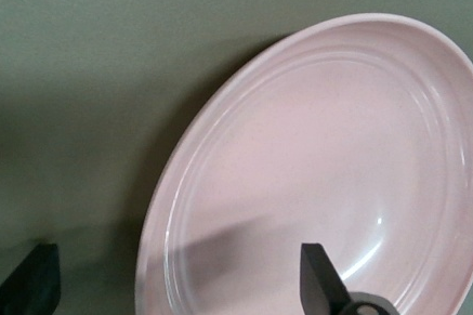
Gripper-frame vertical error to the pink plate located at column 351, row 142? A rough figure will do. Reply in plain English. The gripper's vertical error to the pink plate, expressed in its own frame, is 4 cm up.
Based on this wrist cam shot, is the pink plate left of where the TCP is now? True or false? false
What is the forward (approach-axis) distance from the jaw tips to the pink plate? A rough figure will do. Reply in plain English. Depth-wise, along the approach, the pink plate lies in front of the fingers by 4 cm.
